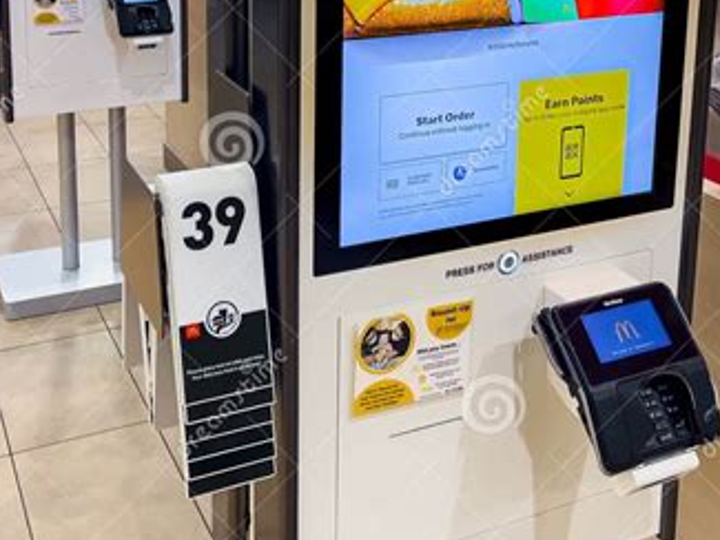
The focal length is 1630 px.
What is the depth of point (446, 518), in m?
1.504
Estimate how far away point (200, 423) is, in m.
1.388
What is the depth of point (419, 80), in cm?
142.0
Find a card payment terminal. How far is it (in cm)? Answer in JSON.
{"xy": [632, 375], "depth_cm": 146.1}
